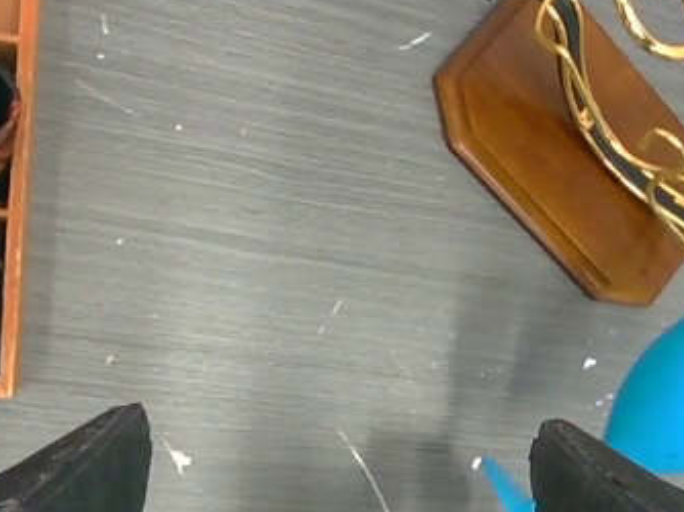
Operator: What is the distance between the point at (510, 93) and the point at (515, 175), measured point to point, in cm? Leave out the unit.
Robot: 5.2
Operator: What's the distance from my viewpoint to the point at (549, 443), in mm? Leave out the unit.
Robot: 136
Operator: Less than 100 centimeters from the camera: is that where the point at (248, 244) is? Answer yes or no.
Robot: Yes.
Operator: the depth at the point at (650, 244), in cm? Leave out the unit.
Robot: 54.8
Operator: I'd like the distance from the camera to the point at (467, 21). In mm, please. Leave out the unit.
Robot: 530
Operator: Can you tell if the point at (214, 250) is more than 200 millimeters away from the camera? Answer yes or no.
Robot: Yes.
